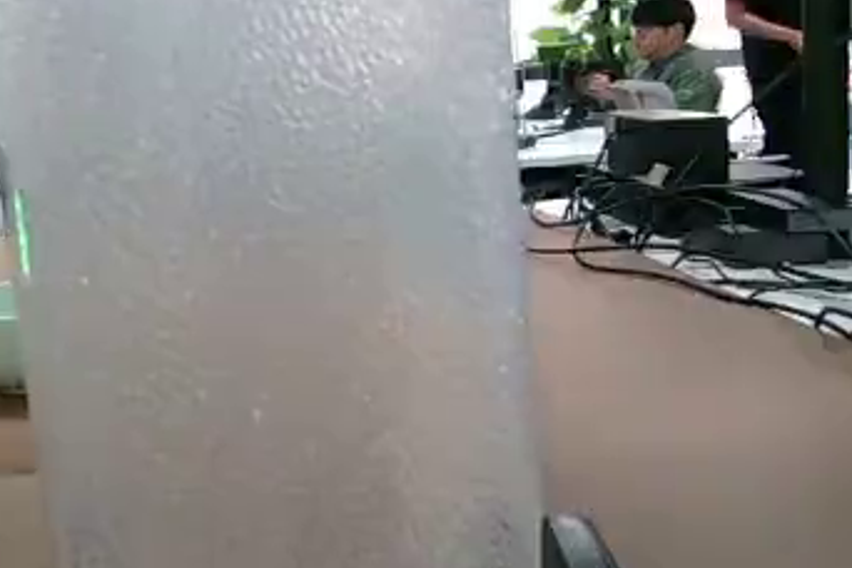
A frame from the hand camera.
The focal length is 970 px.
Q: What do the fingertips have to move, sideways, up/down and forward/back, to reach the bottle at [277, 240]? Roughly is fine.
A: Go 0 cm to the right, 5 cm up and 2 cm back.
